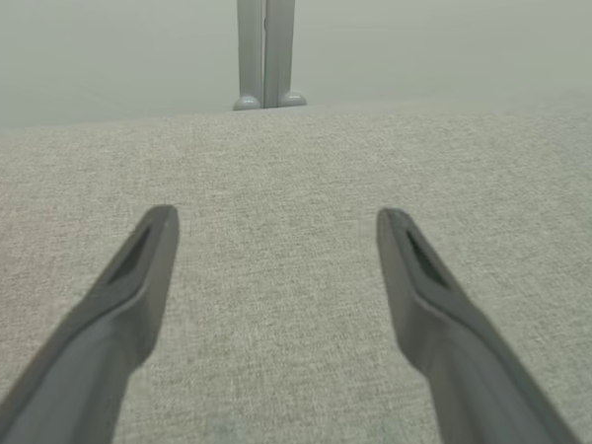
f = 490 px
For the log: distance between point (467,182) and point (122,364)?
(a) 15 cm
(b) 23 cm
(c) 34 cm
b
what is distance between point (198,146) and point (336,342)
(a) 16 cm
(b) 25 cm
a
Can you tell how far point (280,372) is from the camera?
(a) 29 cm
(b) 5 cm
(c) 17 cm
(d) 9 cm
c
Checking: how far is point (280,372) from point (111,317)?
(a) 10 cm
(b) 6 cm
a
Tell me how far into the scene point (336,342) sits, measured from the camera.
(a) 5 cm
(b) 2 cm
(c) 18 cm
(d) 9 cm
c
